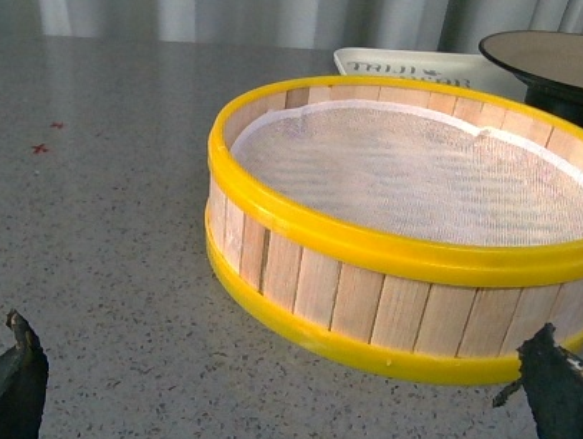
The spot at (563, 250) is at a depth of 23.3 cm.
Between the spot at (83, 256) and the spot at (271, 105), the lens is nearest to the spot at (83, 256).
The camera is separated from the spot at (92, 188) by 37.2 cm.
